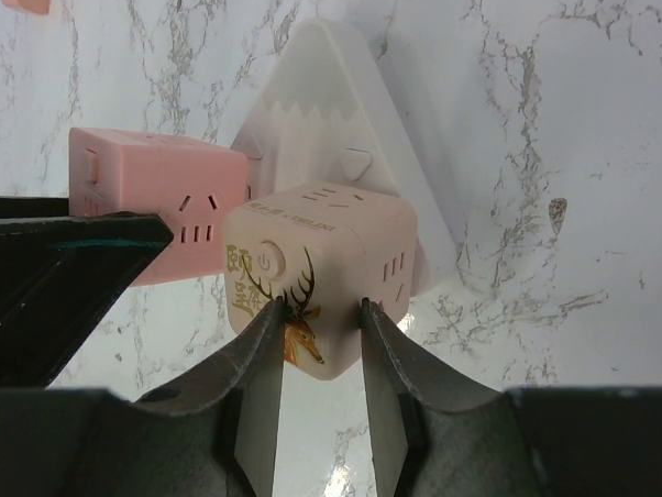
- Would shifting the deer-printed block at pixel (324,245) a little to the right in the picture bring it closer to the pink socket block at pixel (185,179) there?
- No
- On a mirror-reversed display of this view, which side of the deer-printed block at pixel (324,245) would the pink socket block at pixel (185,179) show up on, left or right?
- Right
